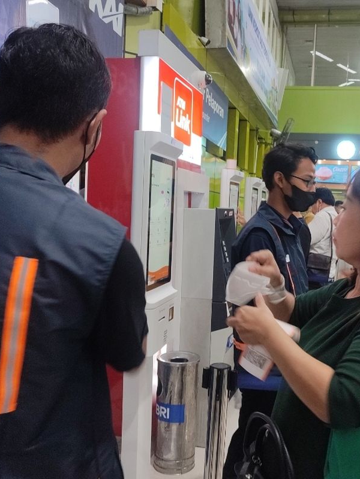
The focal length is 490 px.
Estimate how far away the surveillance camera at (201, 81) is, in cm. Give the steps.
Edge pixels: (193, 71), (207, 87)
Real span ≈ 16.7 cm
Span in the image = √((207 - 193)² + (87 - 71)²) = 21 px
Distance = focal length × real span / span in the image = 490 × 16.7 / 21 = 389.7 cm
